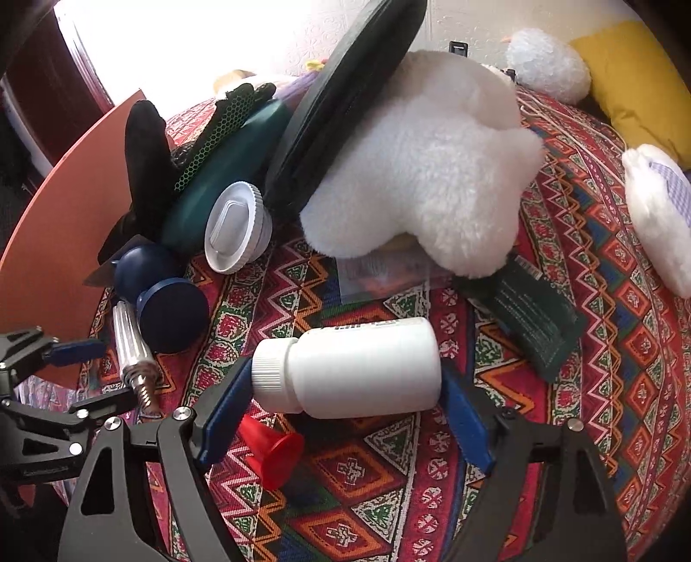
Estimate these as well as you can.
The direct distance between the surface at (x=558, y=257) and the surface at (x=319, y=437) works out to 19 cm.
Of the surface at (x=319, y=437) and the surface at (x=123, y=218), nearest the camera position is the surface at (x=319, y=437).
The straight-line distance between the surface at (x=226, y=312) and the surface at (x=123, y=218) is 14 cm.
